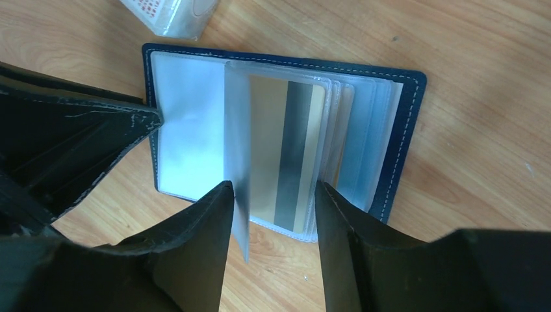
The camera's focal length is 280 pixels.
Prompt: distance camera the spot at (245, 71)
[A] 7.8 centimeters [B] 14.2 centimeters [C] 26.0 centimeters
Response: B

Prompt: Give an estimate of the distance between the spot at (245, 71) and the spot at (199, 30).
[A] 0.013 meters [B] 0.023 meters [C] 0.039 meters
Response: C

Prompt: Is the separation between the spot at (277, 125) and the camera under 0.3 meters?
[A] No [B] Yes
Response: B

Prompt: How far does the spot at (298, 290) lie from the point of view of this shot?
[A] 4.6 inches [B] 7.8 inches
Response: B

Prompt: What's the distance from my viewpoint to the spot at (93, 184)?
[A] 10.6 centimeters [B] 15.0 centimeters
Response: B

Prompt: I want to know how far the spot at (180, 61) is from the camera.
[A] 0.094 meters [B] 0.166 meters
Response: B

